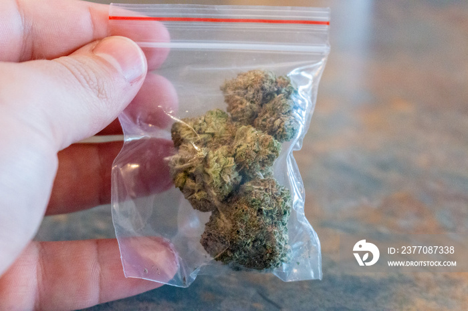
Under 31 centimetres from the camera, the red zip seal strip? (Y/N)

Y.

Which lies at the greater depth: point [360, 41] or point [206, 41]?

From the camera's viewpoint, the farther of point [360, 41] and point [206, 41] is point [360, 41].

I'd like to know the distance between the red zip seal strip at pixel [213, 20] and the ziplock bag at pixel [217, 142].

The straight-line distance between the red zip seal strip at pixel [213, 20] and the ziplock bag at pixel [217, 142] is 3.9 centimetres.

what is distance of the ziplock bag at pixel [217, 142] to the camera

From the lens, the ziplock bag at pixel [217, 142] is about 15.1 centimetres away.

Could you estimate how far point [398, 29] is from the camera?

Point [398, 29] sits 22.5 centimetres from the camera.

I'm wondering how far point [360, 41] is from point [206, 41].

Point [206, 41] and point [360, 41] are 8.5 centimetres apart.

